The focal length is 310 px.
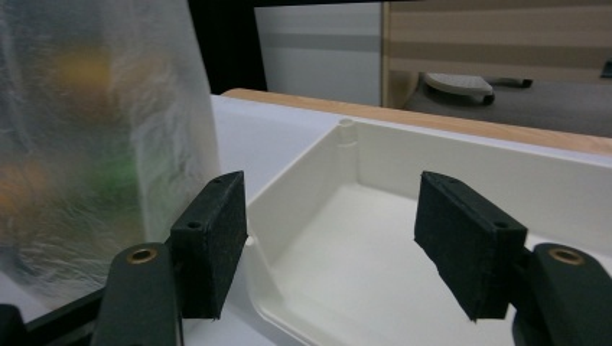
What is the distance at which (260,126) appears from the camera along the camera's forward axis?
1.768 ft

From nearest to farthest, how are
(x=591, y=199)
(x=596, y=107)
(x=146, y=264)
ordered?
(x=146, y=264) < (x=591, y=199) < (x=596, y=107)

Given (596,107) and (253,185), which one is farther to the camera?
(596,107)

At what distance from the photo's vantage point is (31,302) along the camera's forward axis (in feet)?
0.922

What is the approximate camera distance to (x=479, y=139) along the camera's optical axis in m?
0.438

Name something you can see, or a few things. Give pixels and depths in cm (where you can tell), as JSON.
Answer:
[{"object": "tray", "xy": [505, 166], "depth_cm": 27.6}, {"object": "bag", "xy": [94, 144]}]

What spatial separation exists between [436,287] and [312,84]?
1567mm

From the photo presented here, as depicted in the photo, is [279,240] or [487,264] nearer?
[487,264]

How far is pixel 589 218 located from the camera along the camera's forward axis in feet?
0.838

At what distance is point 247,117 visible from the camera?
573 mm

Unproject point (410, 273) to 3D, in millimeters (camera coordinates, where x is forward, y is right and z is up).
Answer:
(271, 92, -86)

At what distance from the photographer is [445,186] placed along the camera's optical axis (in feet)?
0.298

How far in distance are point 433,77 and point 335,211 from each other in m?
1.764

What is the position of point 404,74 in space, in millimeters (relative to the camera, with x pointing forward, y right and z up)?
(1715, 550, 547)

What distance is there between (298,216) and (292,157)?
0.493 feet

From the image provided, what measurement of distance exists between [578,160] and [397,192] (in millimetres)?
157

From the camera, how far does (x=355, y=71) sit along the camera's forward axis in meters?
1.542

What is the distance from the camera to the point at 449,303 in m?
0.244
